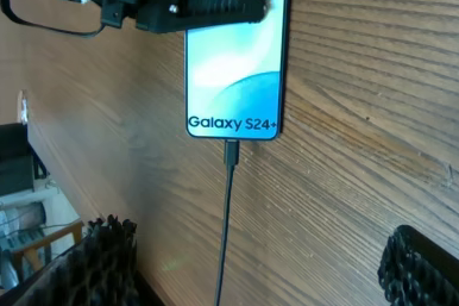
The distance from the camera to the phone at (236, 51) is 30.4 cm.
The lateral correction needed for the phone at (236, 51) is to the left.
